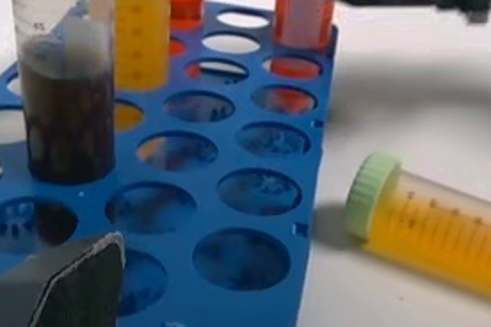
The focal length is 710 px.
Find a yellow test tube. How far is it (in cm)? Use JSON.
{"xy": [415, 221], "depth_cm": 27.0}
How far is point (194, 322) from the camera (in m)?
0.183
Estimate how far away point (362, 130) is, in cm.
36.4
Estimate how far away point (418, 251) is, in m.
0.270
